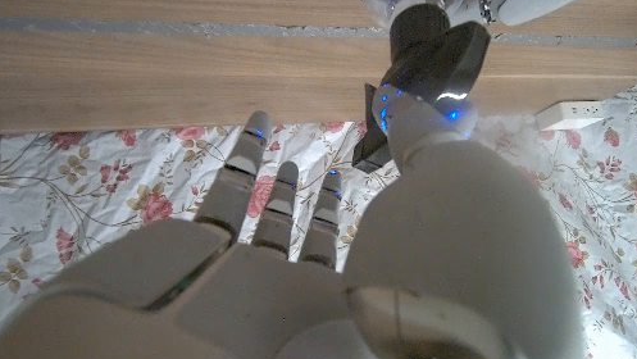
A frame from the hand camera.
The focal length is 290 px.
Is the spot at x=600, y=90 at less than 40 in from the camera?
Yes

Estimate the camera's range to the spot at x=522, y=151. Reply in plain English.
Close to 26.1 in.

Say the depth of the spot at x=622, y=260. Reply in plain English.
Depth: 24.2 in.

